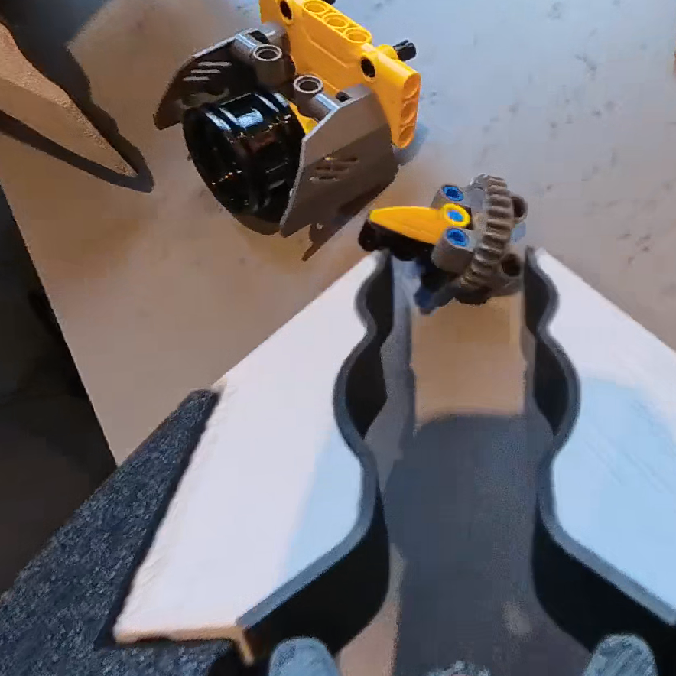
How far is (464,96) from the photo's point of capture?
18.1 centimetres

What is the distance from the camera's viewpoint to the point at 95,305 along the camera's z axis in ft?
0.654

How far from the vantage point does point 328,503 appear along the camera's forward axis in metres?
0.078

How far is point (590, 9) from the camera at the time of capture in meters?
0.175

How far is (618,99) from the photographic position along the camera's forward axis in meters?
0.165

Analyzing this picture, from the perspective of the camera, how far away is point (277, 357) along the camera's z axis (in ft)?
0.344

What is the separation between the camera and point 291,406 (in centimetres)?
9.4

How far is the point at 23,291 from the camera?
0.354 m

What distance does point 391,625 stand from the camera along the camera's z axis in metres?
0.147
